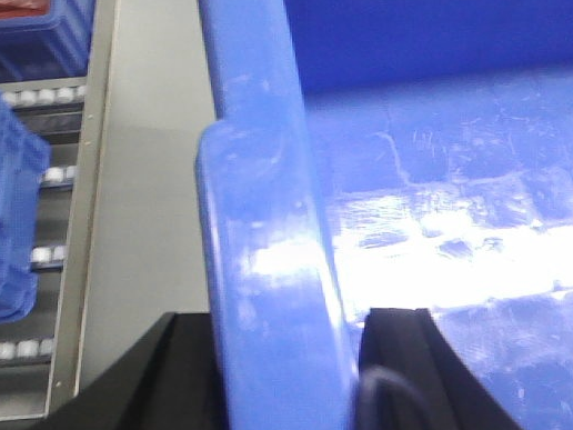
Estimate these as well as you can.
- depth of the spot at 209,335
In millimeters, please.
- 103 millimeters.
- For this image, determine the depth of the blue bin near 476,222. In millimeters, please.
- 290 millimeters.
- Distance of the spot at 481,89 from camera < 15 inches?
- Yes.
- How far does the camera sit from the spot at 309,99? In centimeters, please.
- 30.0 centimeters.
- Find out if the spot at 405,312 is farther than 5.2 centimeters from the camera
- Yes.
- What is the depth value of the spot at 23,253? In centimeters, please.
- 89.9 centimeters.
